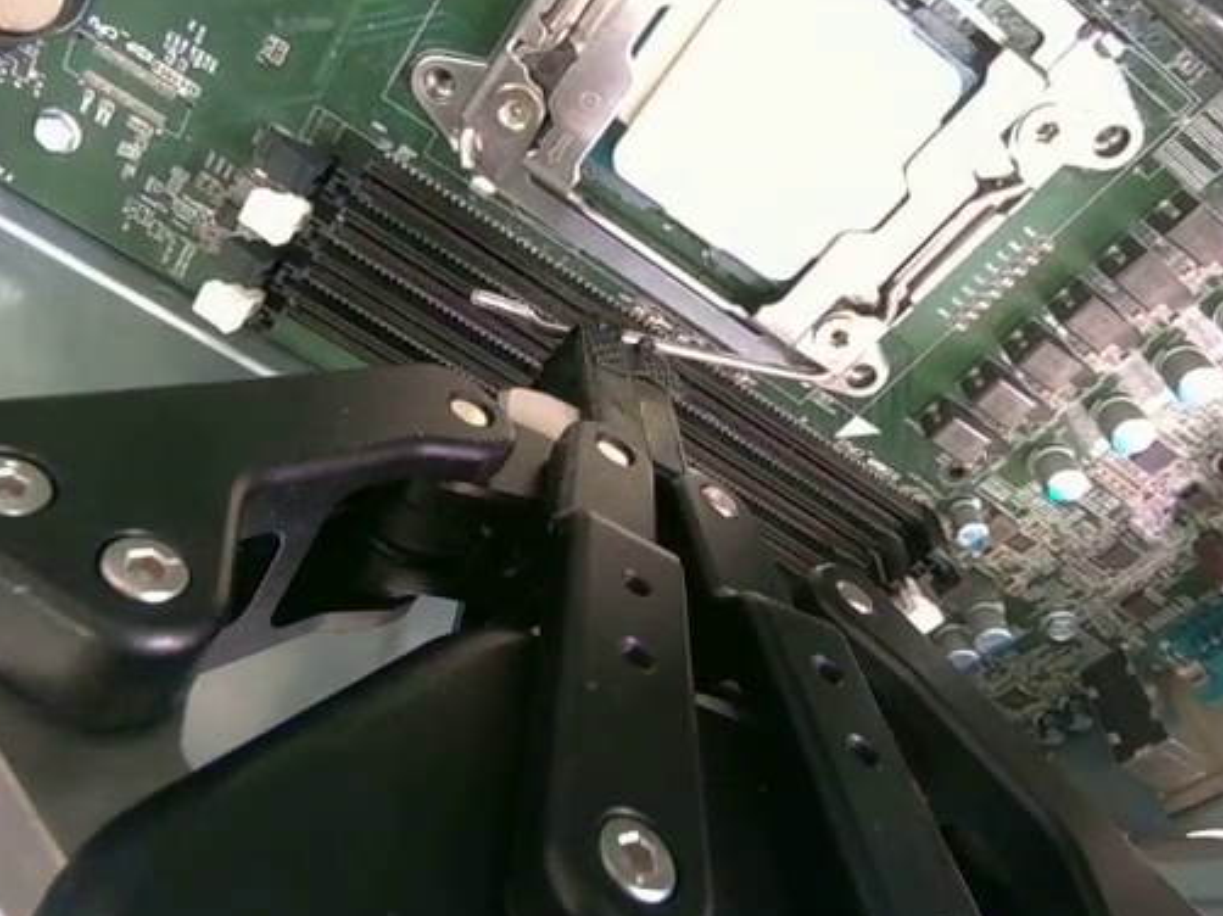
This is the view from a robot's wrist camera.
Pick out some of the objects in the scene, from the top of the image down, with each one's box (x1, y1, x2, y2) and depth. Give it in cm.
1. silver screw: [32, 107, 83, 156], 16.8 cm
2. cylindrical capacitor: [1094, 395, 1157, 458], 17.5 cm
3. silver screw: [451, 397, 492, 429], 11.1 cm
4. cylindrical capacitor: [1031, 443, 1091, 504], 18.3 cm
5. cylindrical capacitor: [948, 497, 992, 555], 19.5 cm
6. silver screw: [100, 536, 190, 604], 6.9 cm
7. cylindrical capacitor: [933, 624, 982, 670], 21.6 cm
8. silver screw: [599, 816, 677, 904], 6.2 cm

